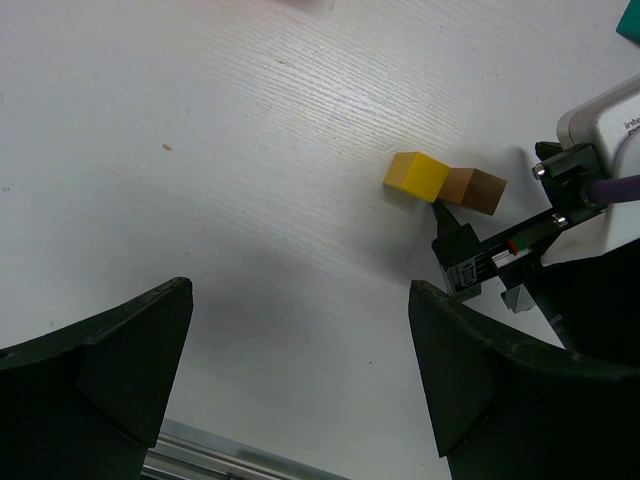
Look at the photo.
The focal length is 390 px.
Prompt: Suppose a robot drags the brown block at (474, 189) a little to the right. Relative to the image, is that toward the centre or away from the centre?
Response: away from the centre

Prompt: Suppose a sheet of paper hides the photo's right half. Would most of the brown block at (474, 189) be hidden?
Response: yes

